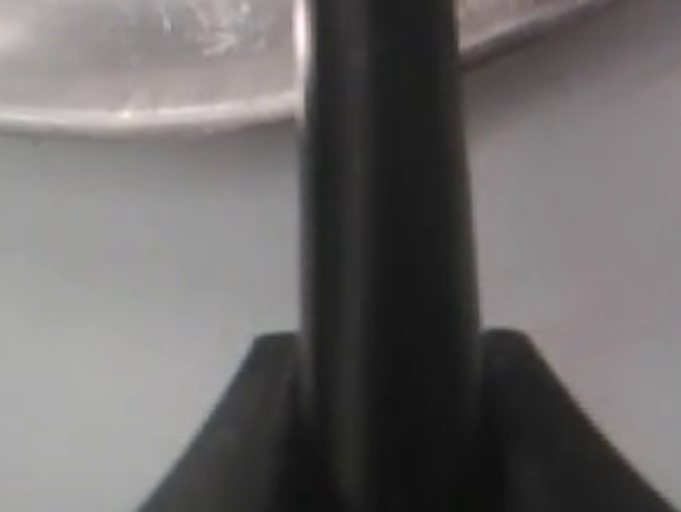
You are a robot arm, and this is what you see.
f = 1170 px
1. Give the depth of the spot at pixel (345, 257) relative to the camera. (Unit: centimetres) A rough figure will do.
~11 centimetres
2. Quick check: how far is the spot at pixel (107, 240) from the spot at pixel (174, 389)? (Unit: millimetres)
~22 millimetres
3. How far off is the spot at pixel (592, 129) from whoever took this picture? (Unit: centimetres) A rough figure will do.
~15 centimetres
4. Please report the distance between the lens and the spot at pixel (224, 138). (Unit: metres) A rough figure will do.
~0.16 metres
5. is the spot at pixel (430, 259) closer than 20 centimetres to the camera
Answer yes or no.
Yes
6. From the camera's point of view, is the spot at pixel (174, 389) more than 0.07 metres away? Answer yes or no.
Yes
